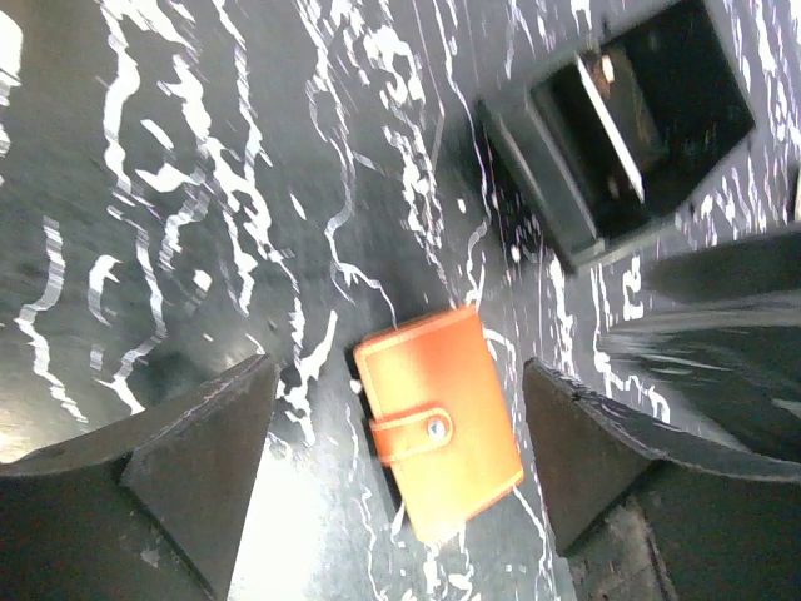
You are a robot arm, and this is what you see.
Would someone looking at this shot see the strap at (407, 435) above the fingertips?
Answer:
No.
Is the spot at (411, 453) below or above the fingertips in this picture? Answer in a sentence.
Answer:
The spot at (411, 453) appears below the fingertips in the picture.
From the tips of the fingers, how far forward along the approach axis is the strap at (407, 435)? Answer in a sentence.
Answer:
Only counting the approach direction, the strap at (407, 435) is forward of the fingertip plane by 27 mm.
